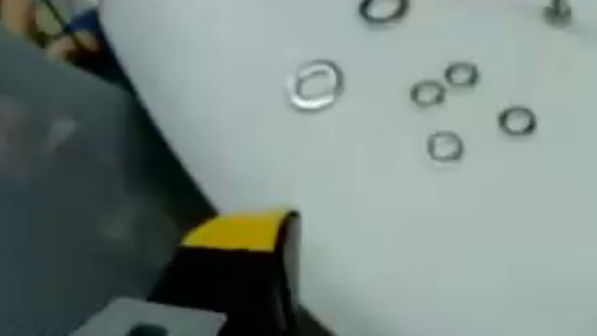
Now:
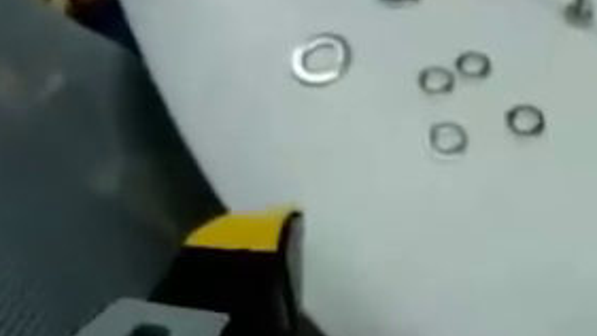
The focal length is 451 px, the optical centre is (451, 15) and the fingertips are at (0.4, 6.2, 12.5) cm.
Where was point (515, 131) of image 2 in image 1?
[508, 133]
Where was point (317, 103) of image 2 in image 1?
[314, 127]
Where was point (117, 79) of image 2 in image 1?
[121, 121]
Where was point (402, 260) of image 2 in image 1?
[410, 266]
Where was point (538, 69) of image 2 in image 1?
[525, 72]
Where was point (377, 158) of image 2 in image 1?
[377, 173]
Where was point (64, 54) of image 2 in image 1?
[68, 97]
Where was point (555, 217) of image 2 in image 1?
[554, 212]
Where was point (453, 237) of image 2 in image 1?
[457, 239]
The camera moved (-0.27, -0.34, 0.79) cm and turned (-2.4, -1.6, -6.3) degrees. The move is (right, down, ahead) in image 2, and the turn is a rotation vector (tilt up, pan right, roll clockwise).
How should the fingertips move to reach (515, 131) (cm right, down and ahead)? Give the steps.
In image 1: (508, 133)
Lens distortion: small
Without the rotation = (508, 133) rotated by (2.4, 1.6, 6.3) degrees = (508, 120)
Disparity in y = 120 - 131 = -11 px
Pixels from centre = 120 - 15 = 105 px
Depth = (focal length · move down - pixels from centre · move ahead) / disparity = (451 · (-0.34) - 105 · 0.79) / (-11) = (-153.34 - 82.95) / (-11) = -236.29 / (-11) = 21.5 cm
Right of the camera ≈ 3.1 cm
Down from the camera ≈ 5.7 cm
Offset = (right, down, depth) - fingertips = (3.1, 5.7, 21.5) - (0.4, 6.2, 12.5) = (2.7, -0.5, 9.0) cm
Is that point where the fingertips would close? no
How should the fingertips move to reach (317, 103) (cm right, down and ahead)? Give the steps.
In image 1: (314, 127)
Lens distortion: too large to triangulate
Depth by eye ≈ 23.1 cm
Right of the camera ≈ -7.2 cm
Down from the camera ≈ 4.7 cm
Offset = (right, down, depth) - fingertips = (-7.2, 4.7, 23.1) - (0.4, 6.2, 12.5) = (-7.6, -1.5, 10.6) cm
Is that point where the fingertips would close? no
